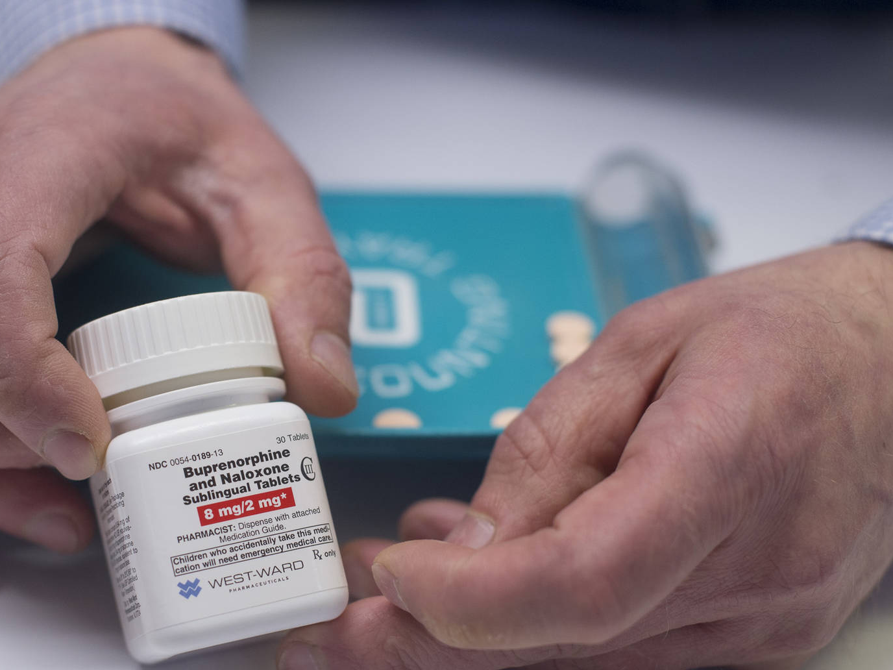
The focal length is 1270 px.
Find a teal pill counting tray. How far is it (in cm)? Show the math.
Position in the image: (459, 298)
Edges: (61, 335), (704, 261)
Size in the image = √((704 - 61)² + (335 - 261)²) = 647 px
True size ≈ 16.7 cm
Distance from the camera = focal length × true size / size in the image = 1270 × 16.7 / 647 = 32.8 cm
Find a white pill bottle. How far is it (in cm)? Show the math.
Position in the image: (207, 478)
Edges: (172, 298), (239, 638)
Size in the image = √((239 - 172)² + (638 - 298)²) = 347 px
True size ≈ 6.2 cm
Distance from the camera = focal length × true size / size in the image = 1270 × 6.2 / 347 = 22.7 cm
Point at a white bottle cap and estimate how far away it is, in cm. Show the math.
Position in the image: (178, 340)
Edges: (74, 356), (271, 327)
Size in the image = √((271 - 74)² + (356 - 327)²) = 199 px
True size ≈ 3.6 cm
Distance from the camera = focal length × true size / size in the image = 1270 × 3.6 / 199 = 23.0 cm
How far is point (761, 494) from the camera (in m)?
0.224
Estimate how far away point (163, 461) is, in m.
0.223
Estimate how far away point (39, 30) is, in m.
0.334
